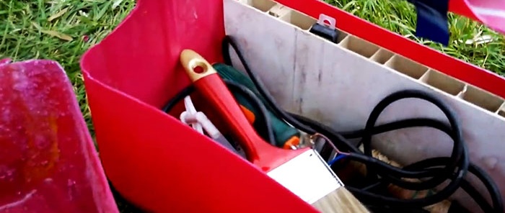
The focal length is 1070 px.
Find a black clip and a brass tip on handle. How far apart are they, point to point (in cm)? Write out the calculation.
Black clip: at (325, 28), depth ≈ 114.7 cm
Brass tip on handle: at (195, 65), depth ≈ 116.9 cm
Difference in the image plane ≈ 14.5 cm
Depth difference = 116.9 - 114.7 = 2.2 cm
Straight-line distance = √(difference in the image plane² + depth difference²) = √(14.5² + 2.2²) = 14.7 cm
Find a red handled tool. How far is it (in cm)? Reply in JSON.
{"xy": [254, 146], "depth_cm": 110.3}
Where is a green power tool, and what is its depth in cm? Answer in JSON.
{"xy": [252, 114], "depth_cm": 115.8}
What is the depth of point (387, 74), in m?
1.103
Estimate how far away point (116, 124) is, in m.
1.067
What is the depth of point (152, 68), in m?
1.160
